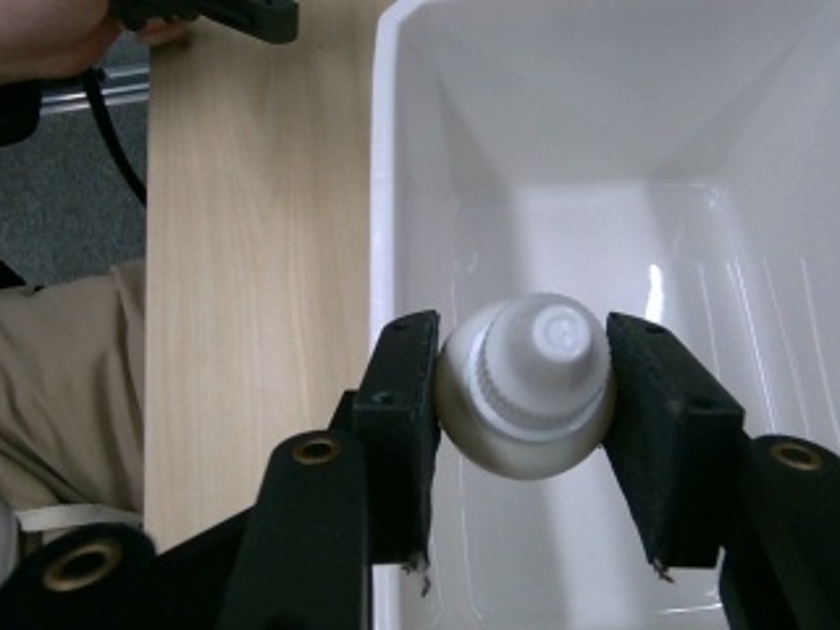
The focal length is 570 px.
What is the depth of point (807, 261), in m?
0.249
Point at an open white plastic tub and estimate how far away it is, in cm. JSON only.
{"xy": [696, 145], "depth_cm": 27.6}
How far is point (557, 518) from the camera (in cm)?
25.8
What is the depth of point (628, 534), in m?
0.254
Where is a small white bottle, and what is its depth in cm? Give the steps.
Pixel: (528, 387)
Edge pixels: (525, 297), (525, 479)
Apparent size = 479 - 297 = 182 px
Actual size ≈ 2.8 cm
Distance from the camera = focal length * actual size / apparent size = 570 * 2.8 / 182 = 8.8 cm
